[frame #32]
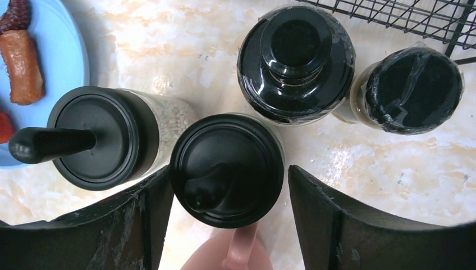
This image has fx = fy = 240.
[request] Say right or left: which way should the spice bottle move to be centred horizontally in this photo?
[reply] Right.
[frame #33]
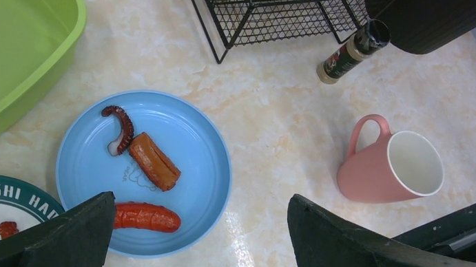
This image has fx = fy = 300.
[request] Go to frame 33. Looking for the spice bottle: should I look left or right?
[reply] Right.
